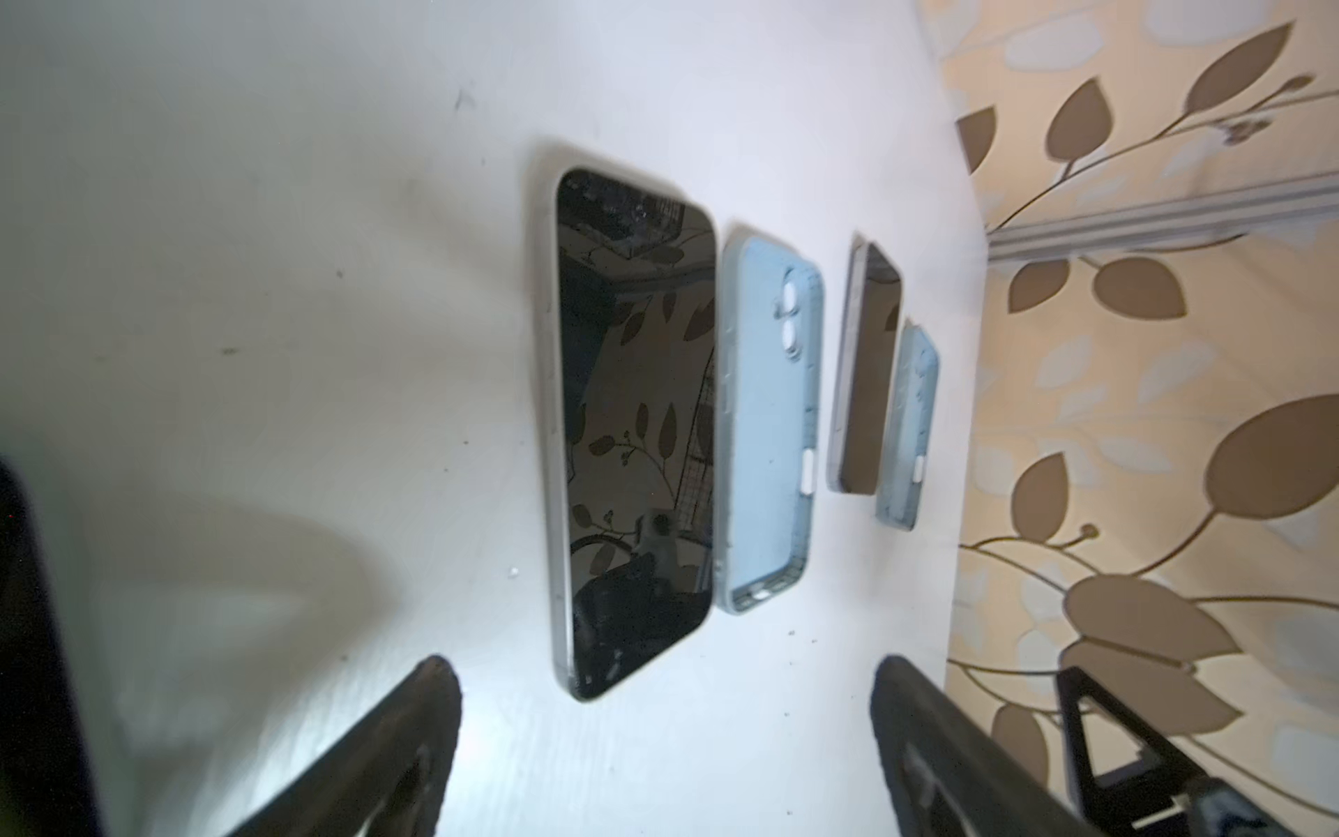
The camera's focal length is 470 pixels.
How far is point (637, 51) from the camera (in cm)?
15.3
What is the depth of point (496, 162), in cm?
12.0
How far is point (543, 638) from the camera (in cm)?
13.8
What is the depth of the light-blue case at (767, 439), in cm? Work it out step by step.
Actual size ≈ 15.5 cm
Edges: (766, 598), (770, 241)
Size in pixels = √((770 - 766)² + (598 - 241)²) = 357 px
Distance = focal length · actual size / size in pixels = 470 · 15.5 / 357 = 20.4 cm
